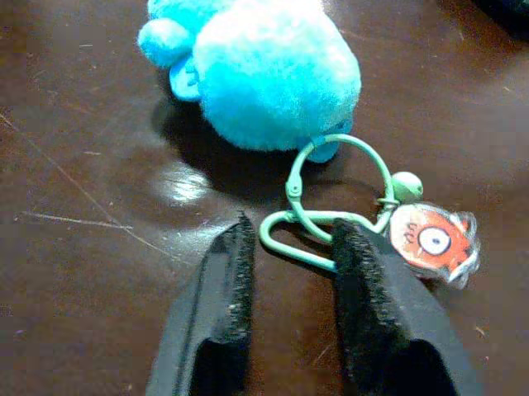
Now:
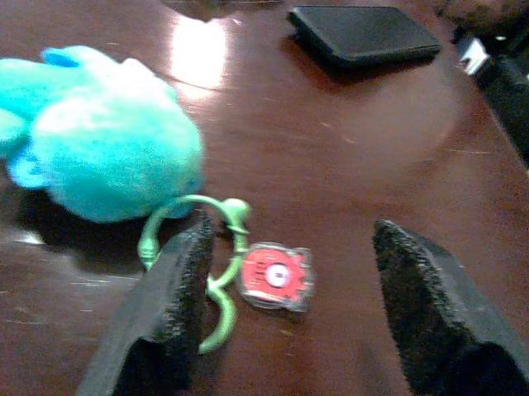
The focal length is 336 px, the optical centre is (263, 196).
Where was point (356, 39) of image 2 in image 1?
out of view
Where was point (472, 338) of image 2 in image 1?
on the gripper
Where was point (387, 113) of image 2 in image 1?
out of view
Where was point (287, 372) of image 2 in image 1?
hidden
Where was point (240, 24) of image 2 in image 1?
out of view
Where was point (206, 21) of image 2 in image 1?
out of view
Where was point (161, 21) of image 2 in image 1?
out of view
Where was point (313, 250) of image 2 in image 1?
[477, 220]
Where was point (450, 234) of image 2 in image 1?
out of view
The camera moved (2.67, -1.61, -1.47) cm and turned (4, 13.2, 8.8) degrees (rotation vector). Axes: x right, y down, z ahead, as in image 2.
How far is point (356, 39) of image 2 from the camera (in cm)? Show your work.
Same point in image 1: out of view, so can't triangulate
Depth by eye ~ 25.1 cm
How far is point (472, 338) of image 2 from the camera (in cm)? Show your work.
Same point in image 1: it moves with the camera, so can't triangulate
Depth by eye ~ 6.4 cm
